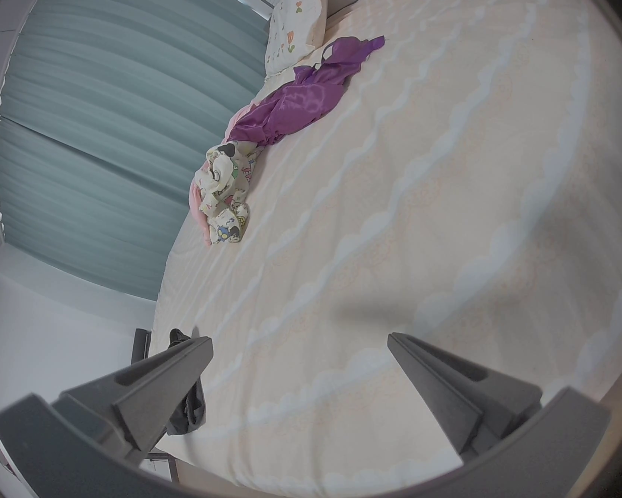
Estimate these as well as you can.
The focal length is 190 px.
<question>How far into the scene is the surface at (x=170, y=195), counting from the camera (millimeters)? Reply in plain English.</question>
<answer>The z-distance from the camera to the surface at (x=170, y=195) is 1417 mm.</answer>
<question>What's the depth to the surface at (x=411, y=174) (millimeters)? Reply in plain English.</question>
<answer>Along the camera's viewing axis, the surface at (x=411, y=174) is 132 mm out.</answer>
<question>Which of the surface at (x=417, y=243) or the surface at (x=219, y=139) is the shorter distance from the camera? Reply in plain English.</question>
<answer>Weighing the surface at (x=417, y=243) against the surface at (x=219, y=139) for camera distance, the nearer is the surface at (x=417, y=243).</answer>
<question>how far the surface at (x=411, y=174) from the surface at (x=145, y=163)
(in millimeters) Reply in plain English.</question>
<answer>The Euclidean distance from the surface at (x=411, y=174) to the surface at (x=145, y=163) measures 1854 mm.</answer>
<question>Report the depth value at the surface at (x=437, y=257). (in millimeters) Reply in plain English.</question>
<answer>In this image, the depth of the surface at (x=437, y=257) is roughly 105 mm.</answer>
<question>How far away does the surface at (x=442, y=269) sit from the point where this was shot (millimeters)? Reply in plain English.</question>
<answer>Looking through the camera, the surface at (x=442, y=269) is about 101 mm away.</answer>
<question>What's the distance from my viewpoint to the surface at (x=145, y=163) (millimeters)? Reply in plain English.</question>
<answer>Judging by eye, the surface at (x=145, y=163) is 1150 mm from the camera.</answer>
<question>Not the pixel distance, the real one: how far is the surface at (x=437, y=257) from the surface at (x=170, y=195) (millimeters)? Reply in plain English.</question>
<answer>The distance of the surface at (x=437, y=257) from the surface at (x=170, y=195) is about 1922 mm.</answer>
